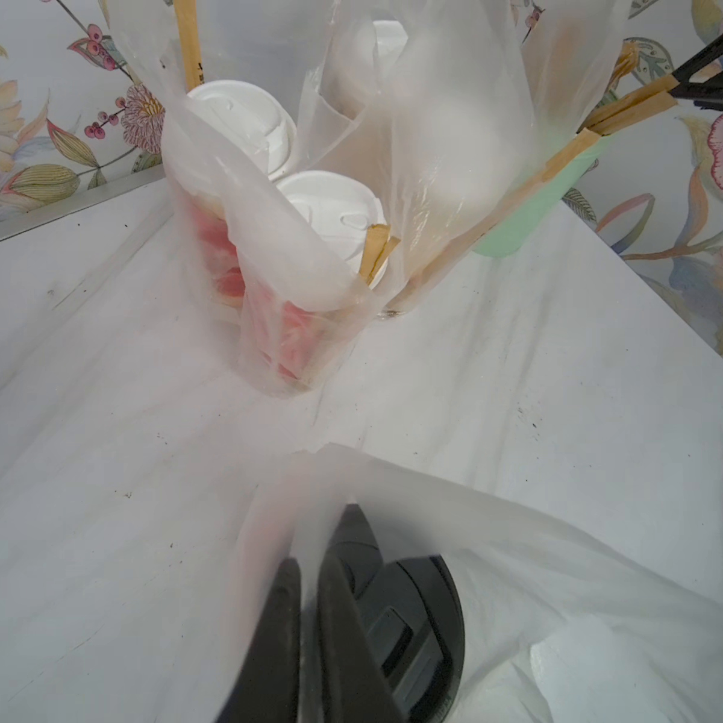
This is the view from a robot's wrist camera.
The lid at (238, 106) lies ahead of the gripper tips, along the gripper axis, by 9.3 in.
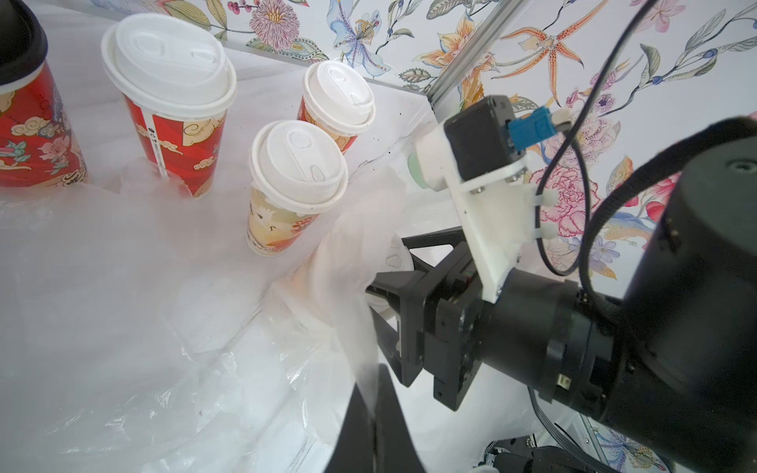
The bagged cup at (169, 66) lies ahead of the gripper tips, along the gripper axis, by 6.8 in.
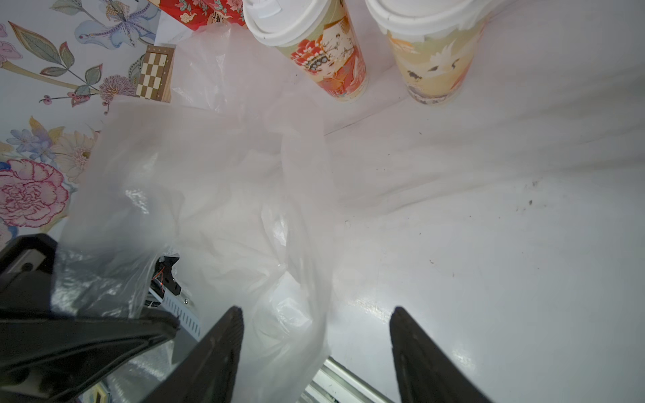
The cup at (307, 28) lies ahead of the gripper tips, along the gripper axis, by 6.2 in.
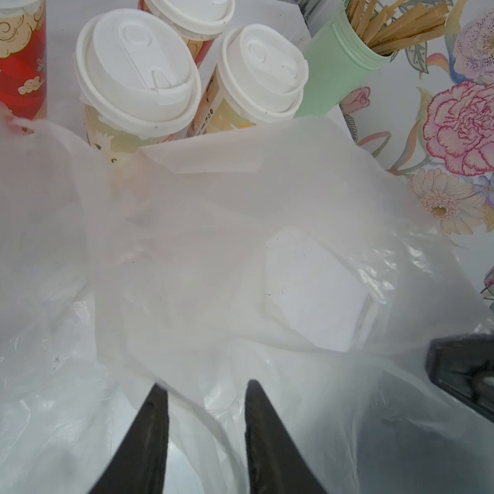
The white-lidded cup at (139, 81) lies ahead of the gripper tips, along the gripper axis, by 5.7 in.
